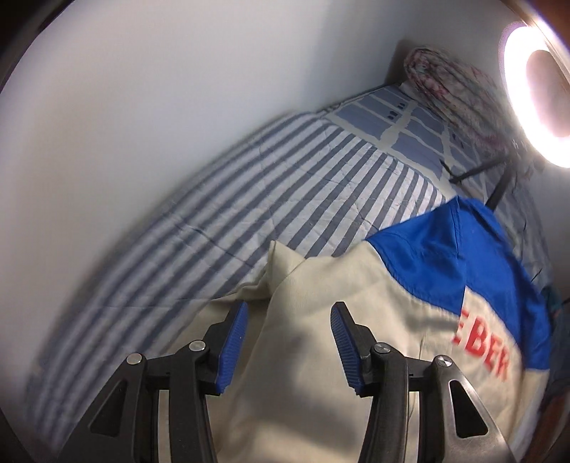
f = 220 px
camera-to-point at (451,298) distance ... 17 centimeters
camera depth of the point at (363,139) ... 32 centimeters
viewer distance to the point at (118,167) ... 15 centimeters
the point at (246,91) z-depth ... 23 centimeters
lens-to-point at (176,285) distance ... 17 centimeters
